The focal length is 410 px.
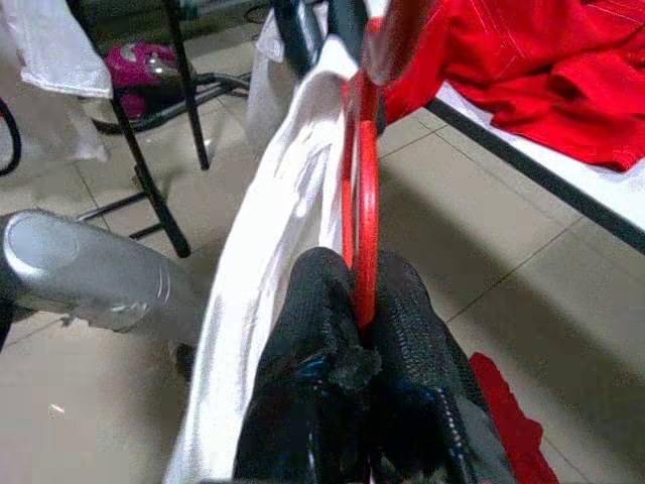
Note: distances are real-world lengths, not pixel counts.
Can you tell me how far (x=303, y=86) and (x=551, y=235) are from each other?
121.6 cm

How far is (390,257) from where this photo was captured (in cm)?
7.9

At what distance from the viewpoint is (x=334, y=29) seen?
141mm

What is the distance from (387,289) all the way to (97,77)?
818 mm

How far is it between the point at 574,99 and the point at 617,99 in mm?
30

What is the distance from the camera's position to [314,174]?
14.0cm

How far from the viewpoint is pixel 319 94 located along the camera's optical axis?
0.14 meters

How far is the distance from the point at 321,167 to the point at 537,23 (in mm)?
291

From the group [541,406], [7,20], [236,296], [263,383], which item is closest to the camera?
[263,383]

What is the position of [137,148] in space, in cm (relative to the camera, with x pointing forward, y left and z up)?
(94.0, 43.1, 20.7)

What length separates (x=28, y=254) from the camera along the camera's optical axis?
1.116 ft

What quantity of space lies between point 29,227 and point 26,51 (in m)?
0.47

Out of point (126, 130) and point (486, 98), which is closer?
point (486, 98)

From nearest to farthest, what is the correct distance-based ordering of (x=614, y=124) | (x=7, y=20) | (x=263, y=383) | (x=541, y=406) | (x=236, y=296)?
(x=263, y=383) → (x=236, y=296) → (x=614, y=124) → (x=7, y=20) → (x=541, y=406)

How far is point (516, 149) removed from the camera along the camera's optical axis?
0.31 meters

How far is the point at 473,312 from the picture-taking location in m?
1.01

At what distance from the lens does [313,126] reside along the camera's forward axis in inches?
5.49

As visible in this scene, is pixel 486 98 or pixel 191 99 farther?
pixel 191 99

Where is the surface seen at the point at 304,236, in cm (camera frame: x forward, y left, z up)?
(14.1, 0.6, 0.0)

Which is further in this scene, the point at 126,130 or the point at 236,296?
the point at 126,130

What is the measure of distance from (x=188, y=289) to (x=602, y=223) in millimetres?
408

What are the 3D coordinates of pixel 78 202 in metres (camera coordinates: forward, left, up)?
(1.230, 0.747, 0.108)

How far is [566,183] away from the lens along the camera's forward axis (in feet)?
0.94
